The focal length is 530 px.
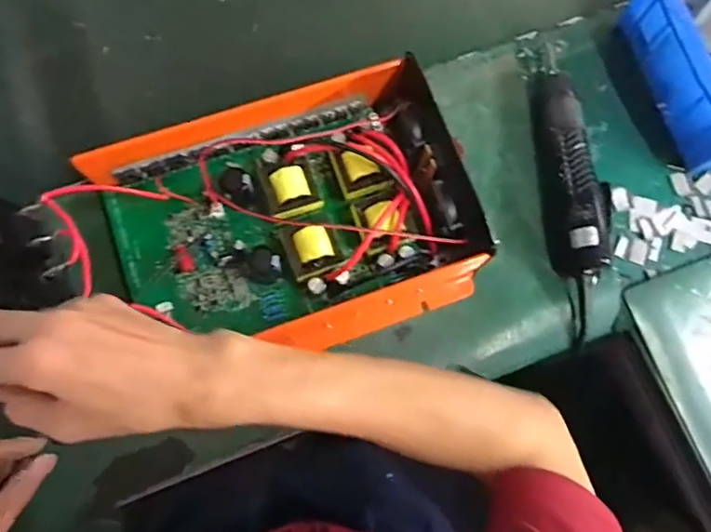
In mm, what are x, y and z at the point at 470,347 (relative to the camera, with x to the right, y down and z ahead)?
(105, 74, 486)

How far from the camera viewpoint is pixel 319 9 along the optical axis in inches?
45.35

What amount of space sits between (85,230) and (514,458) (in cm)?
44.9

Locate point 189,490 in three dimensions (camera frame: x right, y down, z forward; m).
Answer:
(-0.199, 0.270, 0.638)

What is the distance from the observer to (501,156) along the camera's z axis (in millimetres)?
519

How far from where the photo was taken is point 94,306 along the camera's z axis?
29.8 centimetres

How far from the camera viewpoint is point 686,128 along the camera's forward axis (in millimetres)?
510

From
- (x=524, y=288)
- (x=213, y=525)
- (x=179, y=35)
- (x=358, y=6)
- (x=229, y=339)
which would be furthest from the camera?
(x=358, y=6)

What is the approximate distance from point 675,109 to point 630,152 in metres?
0.054

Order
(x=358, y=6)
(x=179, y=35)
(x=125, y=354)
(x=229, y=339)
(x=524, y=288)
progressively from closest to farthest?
(x=125, y=354), (x=229, y=339), (x=524, y=288), (x=179, y=35), (x=358, y=6)

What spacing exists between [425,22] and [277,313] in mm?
991

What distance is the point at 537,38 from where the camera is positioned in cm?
54.9

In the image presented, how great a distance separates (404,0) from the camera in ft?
3.906

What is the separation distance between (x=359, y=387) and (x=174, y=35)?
0.928m

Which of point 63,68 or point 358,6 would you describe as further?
point 358,6

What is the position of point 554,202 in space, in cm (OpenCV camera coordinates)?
(18.3, -5.9, 48.8)

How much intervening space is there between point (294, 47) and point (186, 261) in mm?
862

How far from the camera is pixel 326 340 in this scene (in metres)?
0.447

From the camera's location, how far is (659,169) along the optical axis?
52.5 cm

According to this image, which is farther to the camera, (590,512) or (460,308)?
(460,308)

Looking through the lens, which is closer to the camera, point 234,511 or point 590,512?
point 590,512

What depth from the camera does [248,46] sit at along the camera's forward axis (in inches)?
44.11

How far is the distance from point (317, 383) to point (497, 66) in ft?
1.269
